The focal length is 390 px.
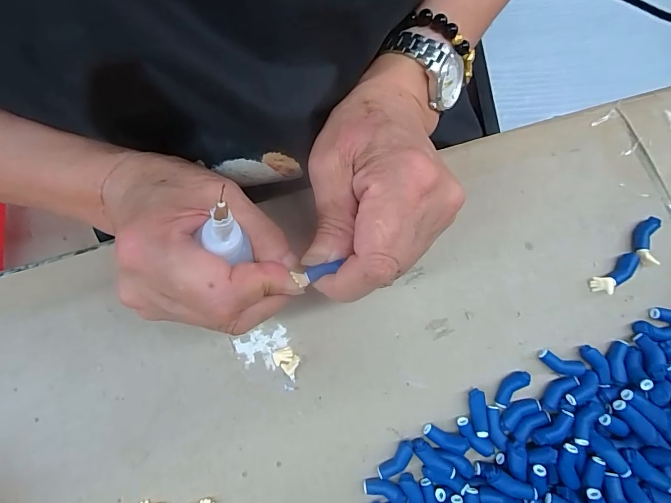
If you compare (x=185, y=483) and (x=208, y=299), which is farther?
(x=185, y=483)

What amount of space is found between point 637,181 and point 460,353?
0.16m

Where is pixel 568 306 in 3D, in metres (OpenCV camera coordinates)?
(0.139, 0.033, 0.231)

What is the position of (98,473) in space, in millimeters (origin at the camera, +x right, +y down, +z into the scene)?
(-131, 123, 214)

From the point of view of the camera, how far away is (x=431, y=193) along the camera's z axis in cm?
16.6

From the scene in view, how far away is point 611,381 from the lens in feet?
0.71

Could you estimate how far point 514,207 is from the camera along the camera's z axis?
0.798 ft

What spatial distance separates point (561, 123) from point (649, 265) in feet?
0.34

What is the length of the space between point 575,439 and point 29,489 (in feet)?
0.97

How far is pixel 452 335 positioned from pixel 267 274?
0.401 ft

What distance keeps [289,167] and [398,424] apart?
0.516ft

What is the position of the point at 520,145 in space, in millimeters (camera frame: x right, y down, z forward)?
(121, -69, 253)

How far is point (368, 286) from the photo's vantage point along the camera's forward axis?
0.17 metres

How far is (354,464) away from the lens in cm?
21.8

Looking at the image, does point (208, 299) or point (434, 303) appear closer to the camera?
point (208, 299)

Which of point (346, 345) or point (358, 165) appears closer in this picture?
point (358, 165)

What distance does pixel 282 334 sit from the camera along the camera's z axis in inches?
9.08

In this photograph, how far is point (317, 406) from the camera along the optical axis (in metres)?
0.22

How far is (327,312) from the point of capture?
23.2 centimetres

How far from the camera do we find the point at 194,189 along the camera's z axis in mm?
183

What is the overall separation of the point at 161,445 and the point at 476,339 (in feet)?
0.63
